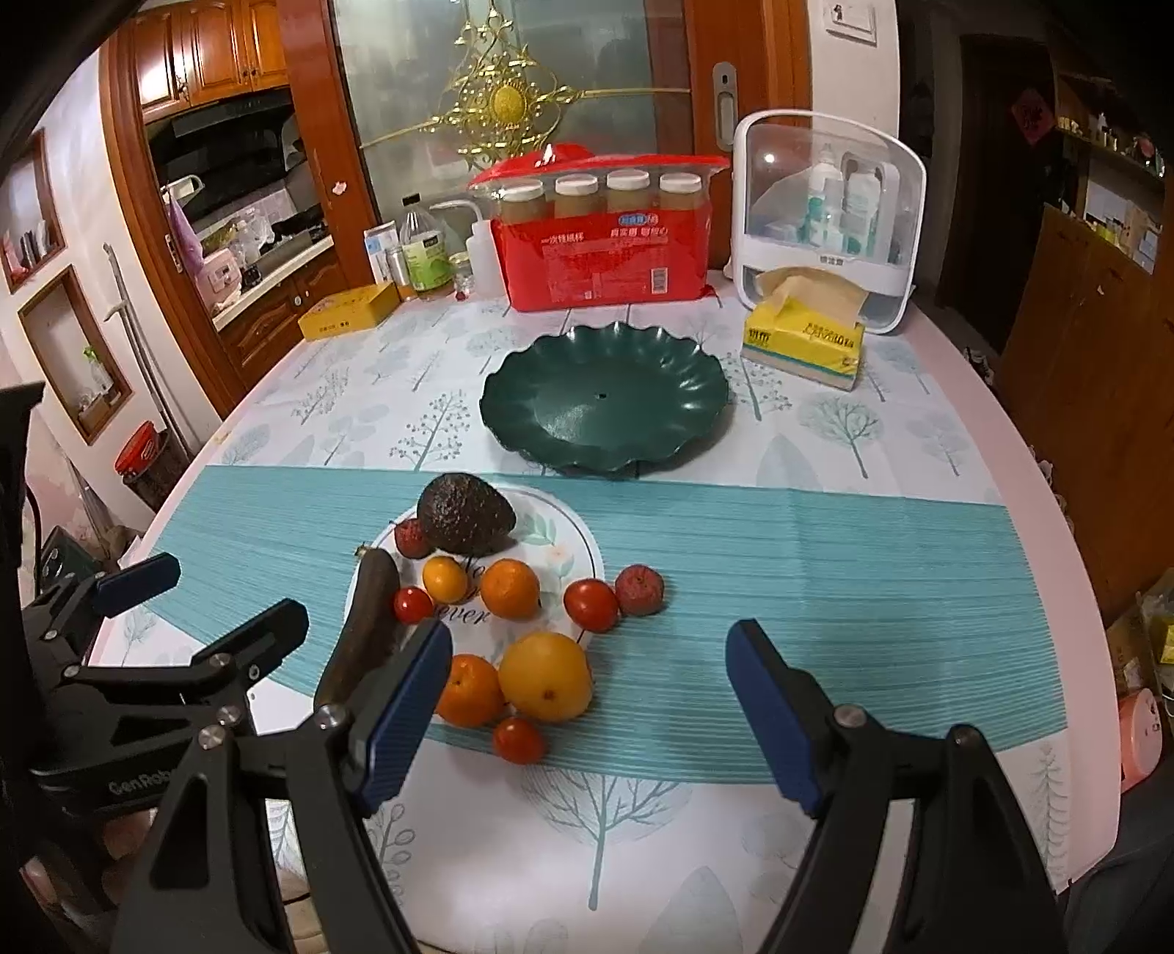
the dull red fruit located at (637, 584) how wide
3.1 centimeters
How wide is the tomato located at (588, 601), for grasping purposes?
3.1 centimeters
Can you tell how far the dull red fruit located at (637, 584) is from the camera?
27.6 centimeters
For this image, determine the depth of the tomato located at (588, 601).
27.2 centimeters
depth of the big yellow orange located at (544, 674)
22.5 centimeters
